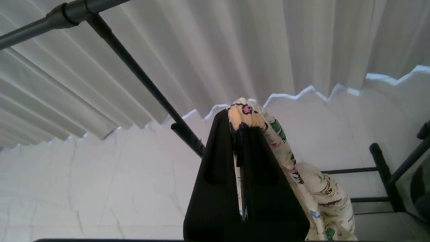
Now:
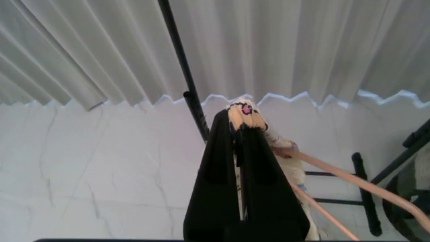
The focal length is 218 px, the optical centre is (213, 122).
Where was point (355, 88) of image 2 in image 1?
[362, 73]
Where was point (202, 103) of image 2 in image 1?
[206, 117]
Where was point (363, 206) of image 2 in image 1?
[389, 202]
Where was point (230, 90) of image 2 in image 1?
[232, 97]
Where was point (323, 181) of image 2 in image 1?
[341, 179]
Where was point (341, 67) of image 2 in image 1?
[342, 56]
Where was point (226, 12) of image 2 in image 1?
[209, 26]
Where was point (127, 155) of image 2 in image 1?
[143, 178]
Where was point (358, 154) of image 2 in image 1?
[376, 144]
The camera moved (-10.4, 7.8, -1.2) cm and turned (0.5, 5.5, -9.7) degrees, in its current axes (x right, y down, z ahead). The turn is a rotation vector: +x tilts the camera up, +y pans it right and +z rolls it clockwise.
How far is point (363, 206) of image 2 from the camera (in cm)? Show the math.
Match in image 1: (389, 202)
Lens distortion: small
Without the rotation = (389, 202) rotated by (-0.5, -5.5, 9.7) degrees = (343, 224)
Disparity in x = 343 - 363 = -20 px
Pixels from centre = 343 - 213 = 130 px
Depth = (focal length · move right - pixels from centre · move ahead) / disparity = (218 · (-10.4) - 130 · (-1.2)) / (-20) = (-2267.2 - (-156)) / (-20) = -2111.2 / (-20) = 105.6 cm
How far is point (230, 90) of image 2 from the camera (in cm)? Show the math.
Match in image 1: (232, 97)
Lens distortion: small
Without the rotation = (232, 97) rotated by (-0.5, -5.5, 9.7) degrees = (215, 101)
Disparity in x = 215 - 230 = -15 px
Pixels from centre = 215 - 213 = 2 px
Depth = (focal length · move right - pixels from centre · move ahead) / disparity = (218 · (-10.4) - 2 · (-1.2)) / (-15) = (-2267.2 - (-2.4)) / (-15) = -2264.8 / (-15) = 151.0 cm
